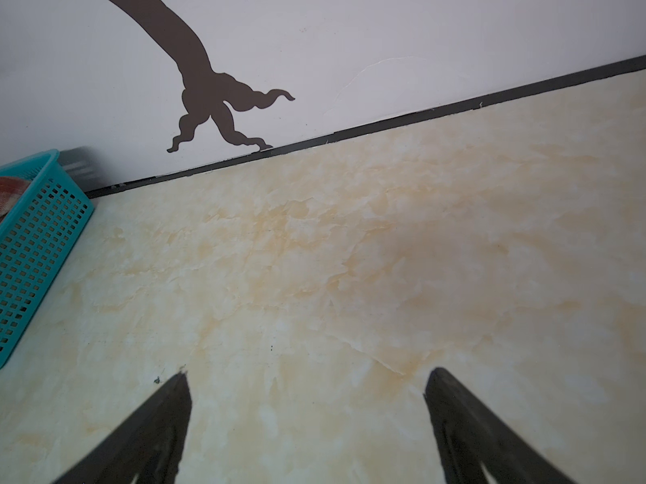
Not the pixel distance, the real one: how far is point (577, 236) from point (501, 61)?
roughly 227 mm

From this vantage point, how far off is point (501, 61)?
roughly 337 mm

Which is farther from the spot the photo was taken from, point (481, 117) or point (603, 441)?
point (481, 117)

